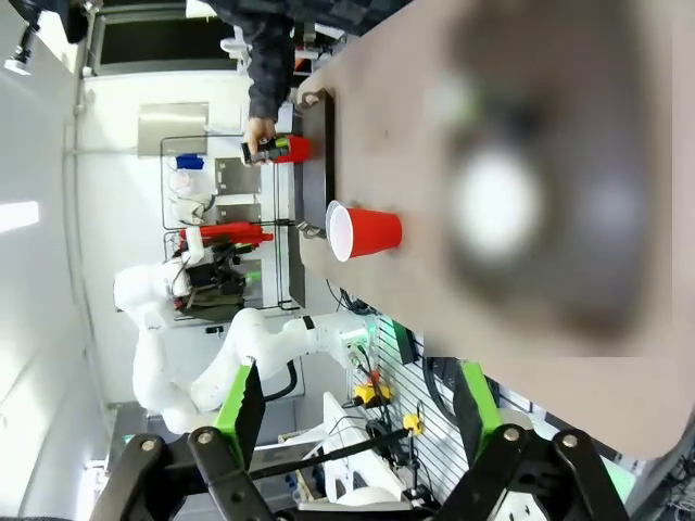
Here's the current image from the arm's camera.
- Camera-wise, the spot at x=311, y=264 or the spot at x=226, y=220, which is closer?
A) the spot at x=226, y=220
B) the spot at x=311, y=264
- B
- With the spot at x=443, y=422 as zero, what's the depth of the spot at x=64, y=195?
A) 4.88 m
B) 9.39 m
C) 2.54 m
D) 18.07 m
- C
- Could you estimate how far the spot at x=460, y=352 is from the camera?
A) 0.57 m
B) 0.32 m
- A
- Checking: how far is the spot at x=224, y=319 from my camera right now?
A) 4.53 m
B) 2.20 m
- A
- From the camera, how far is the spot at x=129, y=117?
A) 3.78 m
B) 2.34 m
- A
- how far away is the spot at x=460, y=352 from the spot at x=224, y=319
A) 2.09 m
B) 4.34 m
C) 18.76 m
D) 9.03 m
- B
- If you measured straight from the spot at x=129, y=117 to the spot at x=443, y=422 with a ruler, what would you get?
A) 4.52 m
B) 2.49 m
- A
